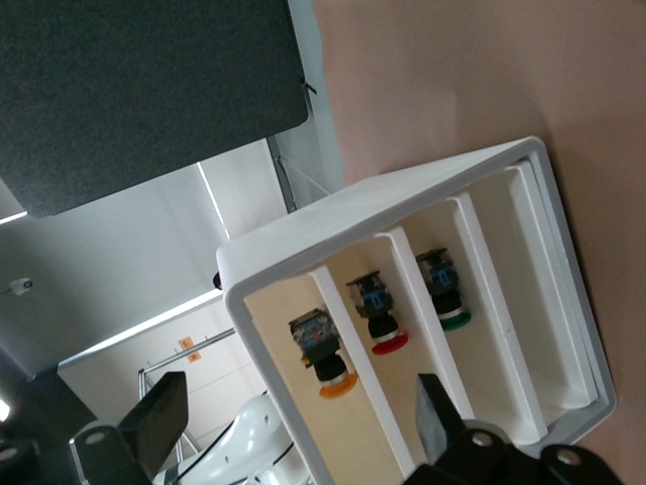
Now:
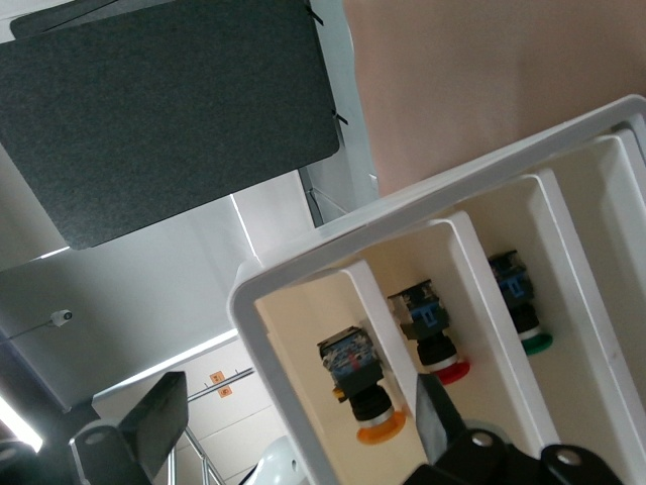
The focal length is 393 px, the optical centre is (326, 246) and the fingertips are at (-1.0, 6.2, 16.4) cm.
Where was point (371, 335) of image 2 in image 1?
[330, 317]
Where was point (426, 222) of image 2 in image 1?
[372, 235]
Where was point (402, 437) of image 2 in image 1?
[354, 392]
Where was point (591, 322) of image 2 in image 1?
[493, 306]
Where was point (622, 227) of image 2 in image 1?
[524, 233]
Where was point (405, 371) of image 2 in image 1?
[354, 345]
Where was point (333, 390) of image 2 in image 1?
[301, 358]
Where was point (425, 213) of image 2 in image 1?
[370, 230]
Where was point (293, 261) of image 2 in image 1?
[272, 268]
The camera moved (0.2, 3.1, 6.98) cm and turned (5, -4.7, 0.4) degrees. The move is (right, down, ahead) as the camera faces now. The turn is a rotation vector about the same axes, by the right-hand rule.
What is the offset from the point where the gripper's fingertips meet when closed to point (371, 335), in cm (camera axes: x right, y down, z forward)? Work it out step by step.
In image 1: (330, 317)
Lens distortion: small
Corrected for the turn = (330, 317) rotated by (-5, 4.7, -0.4) degrees = (363, 353)
Disparity in y = 353 − 335 = 18 px
Pixels from centre = 353 − 246 = 107 px
Depth = (focal length × move down − pixels from centre × move ahead) / disparity = (393 × 3.1 − 107 × 6.98) / 18 = (1218.3 − 746.86) / 18 = 471.44 / 18 = 26.2 cm
Right of the camera = (x − centre x) × depth / focal length = (371 − 326) × 26.2 / 393 = 3.0 cm
Down from the camera = (y − centre y) × depth / focal length = (335 − 246) × 26.2 / 393 = 5.9 cm
Offset = (right, down, depth) − fingertips = (3.0, 5.9, 26.2) − (-1.0, 6.2, 16.4) = (4.0, -0.3, 9.8) cm
If I closed now, would that point be between the fingertips? no
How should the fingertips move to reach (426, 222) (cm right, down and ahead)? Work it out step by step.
In image 1: (372, 235)
Lens distortion: small
Corrected for the turn = (372, 235) rotated by (-5, 4.7, -0.4) degrees = (405, 269)
Disparity in y = 269 − 222 = 47 px
Pixels from centre = 269 − 246 = 23 px
Depth = (focal length × move down − pixels from centre × move ahead) / disparity = (393 × 3.1 − 23 × 6.98) / 47 = (1218.3 − 160.54) / 47 = 1057.76 / 47 = 22.5 cm
Right of the camera = (x − centre x) × depth / focal length = (426 − 326) × 22.5 / 393 = 5.7 cm
Down from the camera = (y − centre y) × depth / focal length = (222 − 246) × 22.5 / 393 = -1.4 cm
Offset = (right, down, depth) − fingertips = (5.7, -1.4, 22.5) − (-1.0, 6.2, 16.4) = (6.7, -7.6, 6.1) cm
If I closed now, would that point be between the fingertips? no
